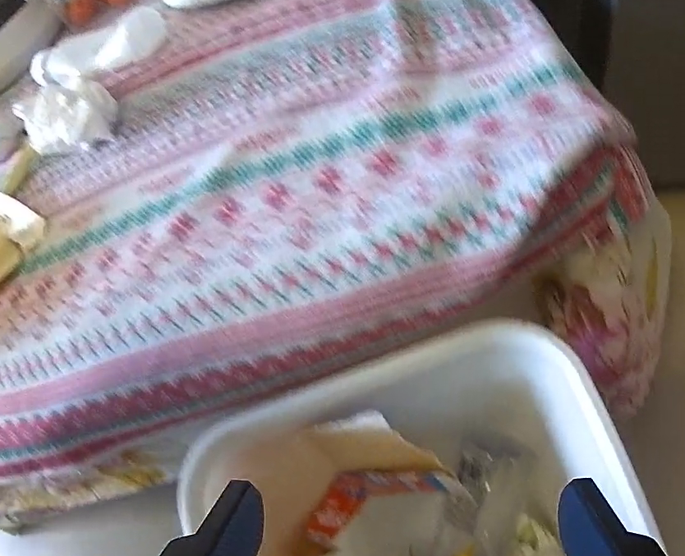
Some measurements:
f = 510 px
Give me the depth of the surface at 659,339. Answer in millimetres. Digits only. 339
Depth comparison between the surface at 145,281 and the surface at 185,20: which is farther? surface at 185,20
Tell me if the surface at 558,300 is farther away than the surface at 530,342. yes
